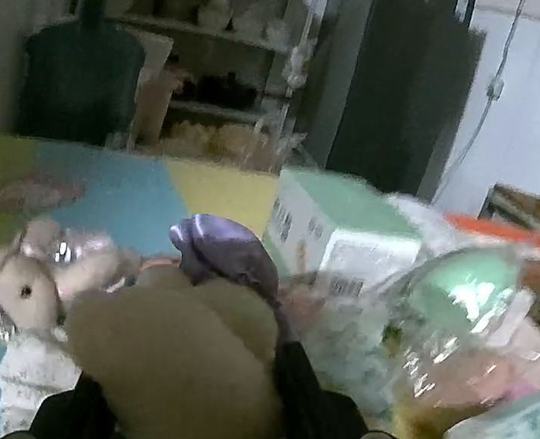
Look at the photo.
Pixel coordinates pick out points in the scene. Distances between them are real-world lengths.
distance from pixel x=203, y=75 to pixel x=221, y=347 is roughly 2.14 m
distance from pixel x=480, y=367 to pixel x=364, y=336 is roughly 0.06 m
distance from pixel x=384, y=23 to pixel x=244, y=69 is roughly 0.72 m
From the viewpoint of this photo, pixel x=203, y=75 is 2.09 m away.
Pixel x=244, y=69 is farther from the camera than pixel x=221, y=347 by 2.10 m.
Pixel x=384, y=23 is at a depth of 1.88 m.
